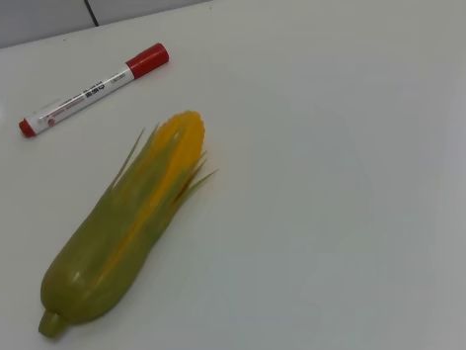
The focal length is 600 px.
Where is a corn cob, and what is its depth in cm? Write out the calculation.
Position in the image: (124, 232)
Endpoints: (46, 336), (201, 120)
Apparent span = √((201 - 46)² + (336 - 120)²) = 266 px
Physical span ≈ 20.3 cm
Depth = focal length × physical span / apparent span = 600 × 20.3 / 266 = 45.8 cm
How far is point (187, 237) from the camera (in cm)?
47.0
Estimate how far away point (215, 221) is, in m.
0.479
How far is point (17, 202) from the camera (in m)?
0.500
